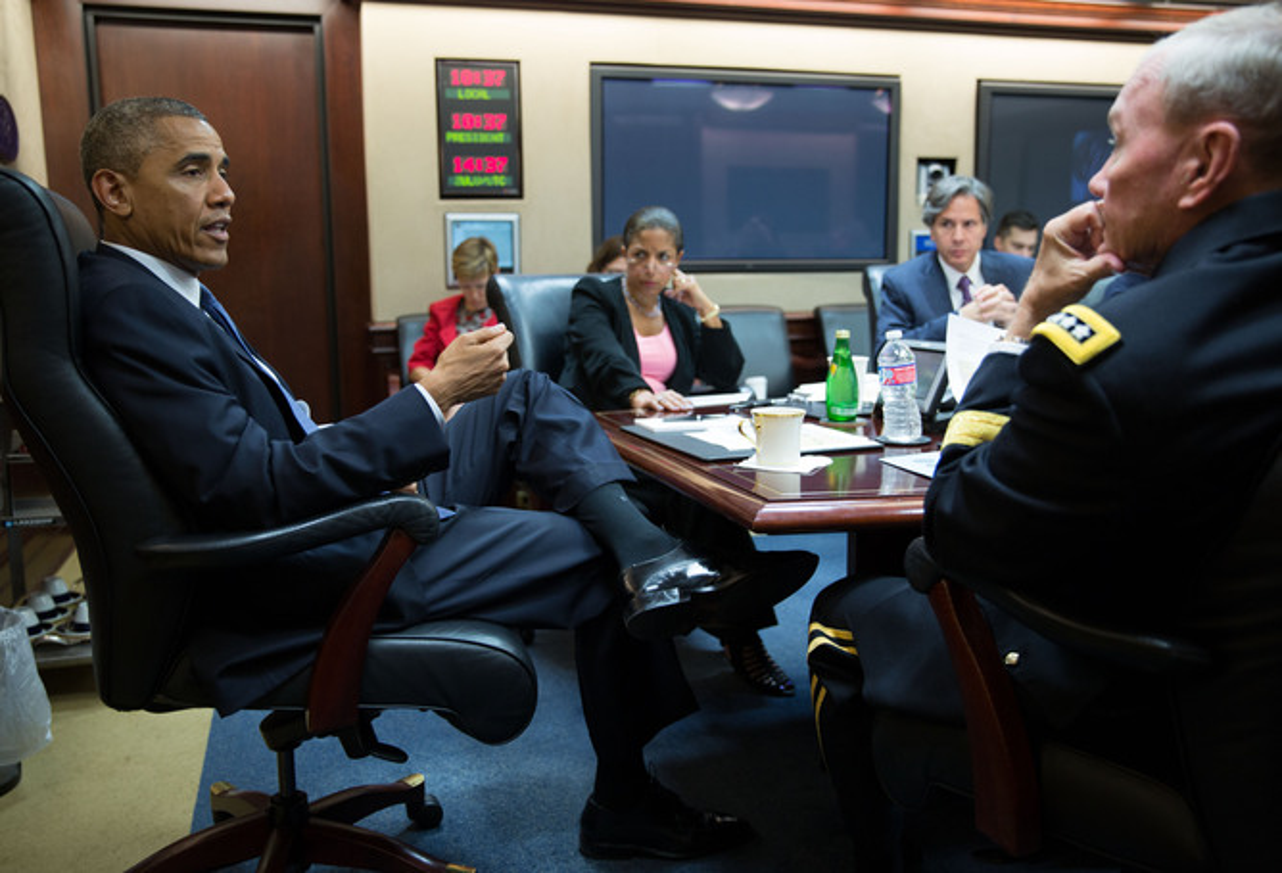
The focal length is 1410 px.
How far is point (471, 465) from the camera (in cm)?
264.1
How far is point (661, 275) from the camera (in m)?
3.657
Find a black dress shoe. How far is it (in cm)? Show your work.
Location: (659, 829)
Opposite edges: (580, 827), (755, 831)
Span in pixels = √((755 − 580)² + (831 − 827)²) = 175 px
Real span ≈ 30.0 cm
Depth = focal length × real span ÷ span in pixels = 1410 × 30.0 ÷ 175 = 241.7 cm
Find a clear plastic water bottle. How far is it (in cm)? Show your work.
Location: (899, 392)
Opposite edges: (895, 330), (902, 442)
Span in pixels = √((902 − 895)² + (442 − 330)²) = 112 px
Real span ≈ 20.4 cm
Depth = focal length × real span ÷ span in pixels = 1410 × 20.4 ÷ 112 = 256.8 cm
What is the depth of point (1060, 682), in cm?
176.6
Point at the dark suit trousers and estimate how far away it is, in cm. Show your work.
Location: (593, 589)
Opposite edges: (490, 401), (643, 743)
Span in pixels = √((643 − 490)² + (743 − 401)²) = 375 px
Real span ≈ 63.8 cm
Depth = focal length × real span ÷ span in pixels = 1410 × 63.8 ÷ 375 = 239.9 cm
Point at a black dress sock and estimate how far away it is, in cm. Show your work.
Location: (622, 526)
Opposite edges: (584, 497), (664, 553)
Span in pixels = √((664 − 584)² + (553 − 497)²) = 98 px
Real span ≈ 16.4 cm
Depth = focal length × real span ÷ span in pixels = 1410 × 16.4 ÷ 98 = 236.0 cm
